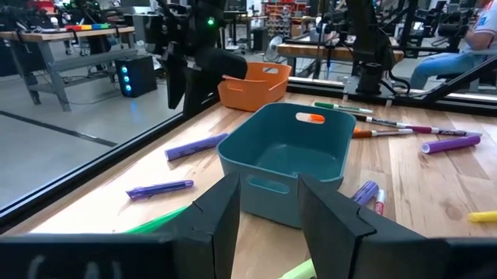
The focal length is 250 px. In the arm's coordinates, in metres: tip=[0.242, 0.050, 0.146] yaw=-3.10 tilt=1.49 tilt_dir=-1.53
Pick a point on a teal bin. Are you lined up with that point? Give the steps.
Teal bin: pixel (280, 146)
Spot straight below the gripper: below the image
Gap right in the image ≈ 0.045 m
Gap up in the image ≈ 0.306 m
Image right, in the arm's axes = (cos(yaw), sin(yaw)) = (cos(-3.10), sin(-3.10)) = (-0.999, -0.042)
Image up, in the arm's axes = (-sin(yaw), cos(yaw)) = (0.042, -0.999)
Move = gap right × image right + gap up × image up = 0.045 × (-0.999, -0.042) + 0.306 × (0.042, -0.999) = (-0.032, -0.308) m
New position = tip + move = (0.242, 0.050) + (-0.032, -0.308) = (0.210, -0.258) m
Distance to move = √((-0.032)² + (-0.308)²) = 0.310 m
Lined up (within 0.02 m)? 0.310 ≥ 0.02, so no
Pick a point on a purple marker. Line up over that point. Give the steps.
Purple marker: pixel (197, 146)
Spot straight below the gripper: below the image
Gap right in the image ≈ -0.101 m
Gap up in the image ≈ 0.301 m
Image right, in the arm's axes = (cos(yaw), sin(yaw)) = (cos(-3.10), sin(-3.10)) = (-0.999, -0.042)
Image up, in the arm's axes = (-sin(yaw), cos(yaw)) = (0.042, -0.999)
Move = gap right × image right + gap up × image up = -0.101 × (-0.999, -0.042) + 0.301 × (0.042, -0.999) = (0.114, -0.296) m
New position = tip + move = (0.242, 0.050) + (0.114, -0.296) = (0.356, -0.246) m
Distance to move = √(0.114² + (-0.296)²) = 0.317 m
Lined up before moving (within 0.02 m)? 0.317 ≥ 0.02, so no
